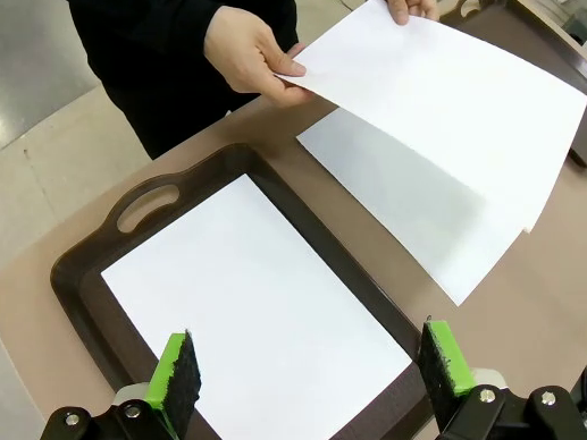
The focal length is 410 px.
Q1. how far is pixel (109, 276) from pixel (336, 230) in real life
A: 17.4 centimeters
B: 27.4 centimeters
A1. B

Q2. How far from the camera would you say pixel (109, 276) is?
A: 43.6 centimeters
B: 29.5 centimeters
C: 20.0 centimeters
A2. A

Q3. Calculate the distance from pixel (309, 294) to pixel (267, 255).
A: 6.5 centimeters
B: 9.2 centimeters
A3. A

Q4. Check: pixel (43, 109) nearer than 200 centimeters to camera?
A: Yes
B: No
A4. A

